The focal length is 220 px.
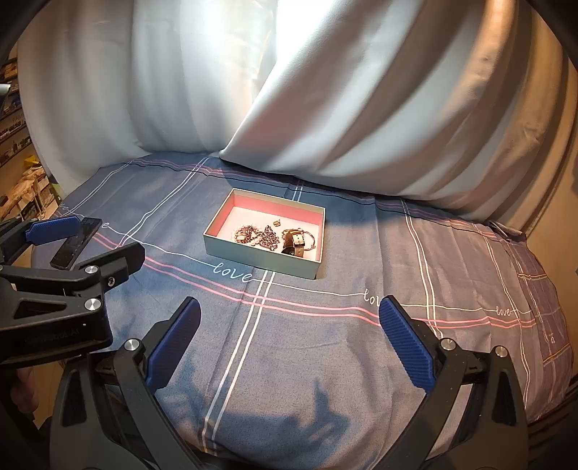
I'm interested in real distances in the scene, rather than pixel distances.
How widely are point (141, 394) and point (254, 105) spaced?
409mm

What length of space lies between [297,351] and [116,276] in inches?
9.89

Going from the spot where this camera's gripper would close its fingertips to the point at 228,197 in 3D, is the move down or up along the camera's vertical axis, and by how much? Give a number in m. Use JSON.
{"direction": "up", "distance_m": 0.109}

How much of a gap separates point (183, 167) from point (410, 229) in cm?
66.5

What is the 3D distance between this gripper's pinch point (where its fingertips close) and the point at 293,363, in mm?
184

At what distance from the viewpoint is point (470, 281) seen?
38.3cm

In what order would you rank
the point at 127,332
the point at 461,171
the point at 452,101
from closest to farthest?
the point at 127,332
the point at 452,101
the point at 461,171

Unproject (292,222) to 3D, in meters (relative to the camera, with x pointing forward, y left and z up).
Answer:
(0.478, -0.008, 0.024)

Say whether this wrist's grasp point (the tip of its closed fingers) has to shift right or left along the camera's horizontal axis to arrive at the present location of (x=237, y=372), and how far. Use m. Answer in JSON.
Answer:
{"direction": "left", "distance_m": 0.065}

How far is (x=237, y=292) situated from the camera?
33.8 cm

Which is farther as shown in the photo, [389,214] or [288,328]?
[389,214]

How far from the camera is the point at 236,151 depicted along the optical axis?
49.6 centimetres

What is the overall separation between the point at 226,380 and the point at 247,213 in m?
0.341

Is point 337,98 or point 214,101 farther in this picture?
point 214,101

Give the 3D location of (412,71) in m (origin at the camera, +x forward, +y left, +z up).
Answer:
(0.293, -0.241, 0.313)

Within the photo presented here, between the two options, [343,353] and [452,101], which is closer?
[343,353]

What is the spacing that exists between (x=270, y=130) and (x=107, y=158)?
62.7 cm

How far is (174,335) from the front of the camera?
0.081m

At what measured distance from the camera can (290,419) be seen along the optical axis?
0.192 meters

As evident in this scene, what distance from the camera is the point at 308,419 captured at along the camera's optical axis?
193 millimetres

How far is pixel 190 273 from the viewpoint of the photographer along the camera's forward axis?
343 millimetres

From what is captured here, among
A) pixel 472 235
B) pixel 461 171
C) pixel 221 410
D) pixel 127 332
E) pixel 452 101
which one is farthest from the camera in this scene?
pixel 472 235

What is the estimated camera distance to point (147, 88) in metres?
0.406

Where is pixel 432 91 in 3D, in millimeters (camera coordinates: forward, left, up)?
(303, -287, 282)

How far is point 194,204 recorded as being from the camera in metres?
0.485

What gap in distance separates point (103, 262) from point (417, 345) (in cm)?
15.4

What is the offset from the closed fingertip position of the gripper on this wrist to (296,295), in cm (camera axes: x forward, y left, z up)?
(21.8, -1.2, -6.3)
